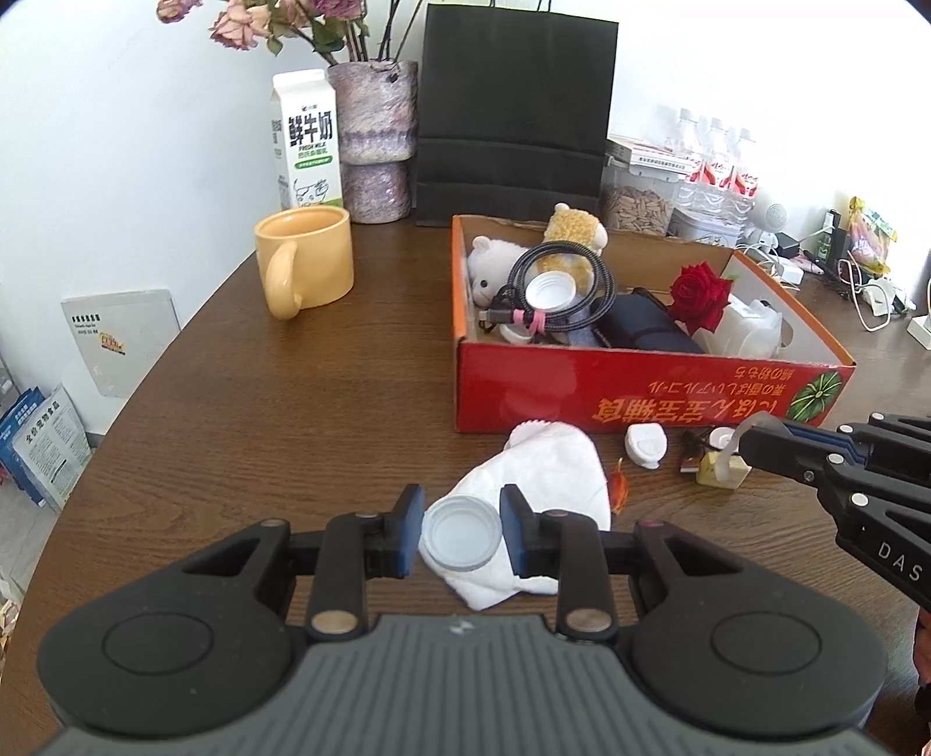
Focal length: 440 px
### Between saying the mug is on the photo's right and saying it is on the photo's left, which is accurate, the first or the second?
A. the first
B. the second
B

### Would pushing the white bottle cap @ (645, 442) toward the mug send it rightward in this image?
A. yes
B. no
B

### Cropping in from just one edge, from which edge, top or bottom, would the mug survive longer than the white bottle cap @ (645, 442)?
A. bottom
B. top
A

